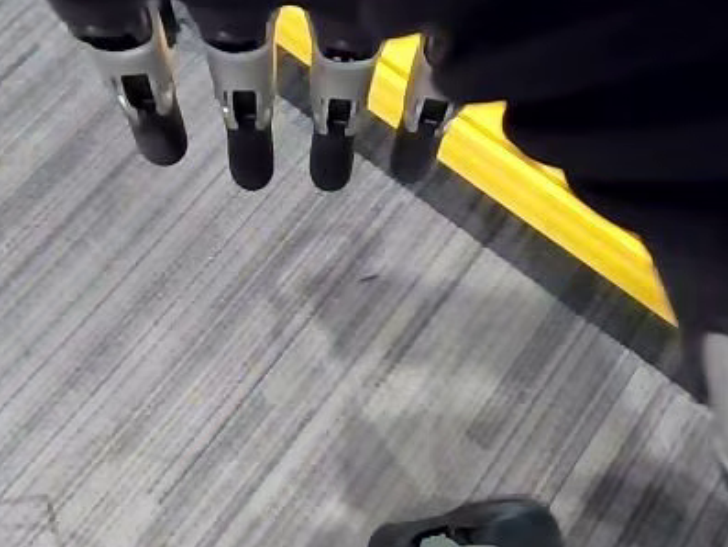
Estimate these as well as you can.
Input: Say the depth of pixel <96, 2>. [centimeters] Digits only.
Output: 7.1
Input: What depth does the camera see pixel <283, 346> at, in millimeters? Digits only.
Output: 583
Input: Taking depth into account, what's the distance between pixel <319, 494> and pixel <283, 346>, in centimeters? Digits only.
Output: 15.0
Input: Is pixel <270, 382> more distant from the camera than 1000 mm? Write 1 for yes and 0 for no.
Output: 0
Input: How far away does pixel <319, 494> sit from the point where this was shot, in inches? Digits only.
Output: 21.6
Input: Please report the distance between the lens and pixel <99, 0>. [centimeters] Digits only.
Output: 7.0
